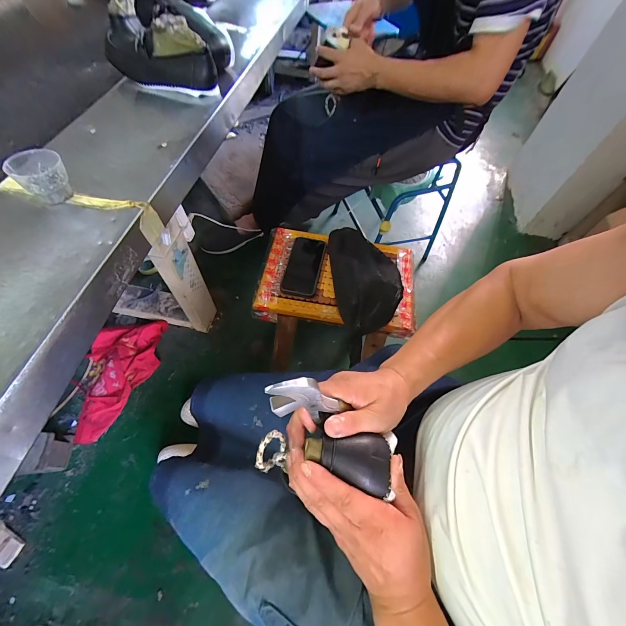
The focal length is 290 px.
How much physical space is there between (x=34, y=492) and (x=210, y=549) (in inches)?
31.63

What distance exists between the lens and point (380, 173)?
2.937 feet

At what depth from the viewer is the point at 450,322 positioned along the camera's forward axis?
361 millimetres

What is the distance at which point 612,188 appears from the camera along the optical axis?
121.8cm

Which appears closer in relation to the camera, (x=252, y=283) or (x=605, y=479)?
(x=605, y=479)

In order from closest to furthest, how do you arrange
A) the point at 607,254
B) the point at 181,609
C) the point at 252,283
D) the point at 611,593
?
the point at 611,593
the point at 607,254
the point at 181,609
the point at 252,283

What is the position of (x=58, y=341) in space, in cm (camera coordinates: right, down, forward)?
(-28.4, 3.2, 32.9)

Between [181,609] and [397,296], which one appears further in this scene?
[181,609]

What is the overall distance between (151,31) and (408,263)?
2.210 ft

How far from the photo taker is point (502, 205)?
5.315 ft

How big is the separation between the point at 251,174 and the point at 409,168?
0.851 metres

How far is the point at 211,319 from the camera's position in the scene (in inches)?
42.62

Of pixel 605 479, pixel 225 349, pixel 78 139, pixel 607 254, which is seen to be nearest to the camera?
pixel 605 479

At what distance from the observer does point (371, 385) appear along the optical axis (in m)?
0.306

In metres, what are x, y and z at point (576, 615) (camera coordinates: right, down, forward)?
(0.155, 0.178, 0.173)

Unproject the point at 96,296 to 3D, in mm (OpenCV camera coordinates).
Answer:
(-269, -20, 366)

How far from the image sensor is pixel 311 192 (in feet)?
3.093

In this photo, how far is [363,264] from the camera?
628mm

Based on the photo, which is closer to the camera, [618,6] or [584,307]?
[584,307]

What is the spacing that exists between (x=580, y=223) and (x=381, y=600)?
1.758 metres

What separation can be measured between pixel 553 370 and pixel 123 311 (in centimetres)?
118.3

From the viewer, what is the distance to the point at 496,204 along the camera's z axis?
1650 mm

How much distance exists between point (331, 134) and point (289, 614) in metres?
0.988
